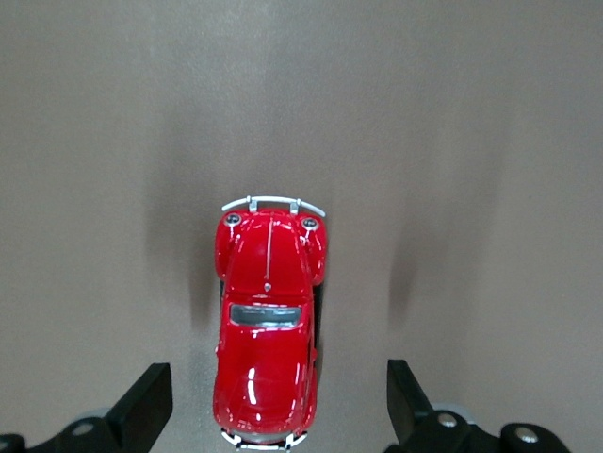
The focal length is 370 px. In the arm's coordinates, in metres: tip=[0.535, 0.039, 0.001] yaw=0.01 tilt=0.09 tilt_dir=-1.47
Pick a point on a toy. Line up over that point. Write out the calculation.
Toy: pixel (266, 331)
Where the gripper would land: (281, 368)
Error right in the picture ~ -0.004 m
Error up in the picture ~ 0.028 m
Picture right, in the arm's axes = (cos(yaw), sin(yaw)) = (cos(0.01), sin(0.01)) = (1.000, 0.010)
Picture up, in the arm's axes = (-sin(yaw), cos(yaw)) = (-0.010, 1.000)
Move = error right * picture right + error up * picture up = -0.004 * (1.000, 0.010) + 0.028 * (-0.010, 1.000) = (-0.004, 0.028) m
Target = tip + move = (0.535, 0.039) + (-0.004, 0.028) = (0.531, 0.067) m
Distance to move = sqrt((-0.004)**2 + 0.028**2) = 0.028 m
Lined up before moving (within 0.02 m)? 0.028 >= 0.02, so no
